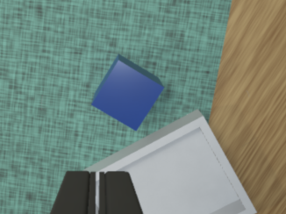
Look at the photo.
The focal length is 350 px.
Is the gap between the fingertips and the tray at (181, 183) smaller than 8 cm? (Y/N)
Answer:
N
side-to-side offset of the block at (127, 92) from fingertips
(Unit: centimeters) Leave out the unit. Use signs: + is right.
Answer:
+1.9
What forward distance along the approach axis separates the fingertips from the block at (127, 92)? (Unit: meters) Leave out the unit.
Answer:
0.137
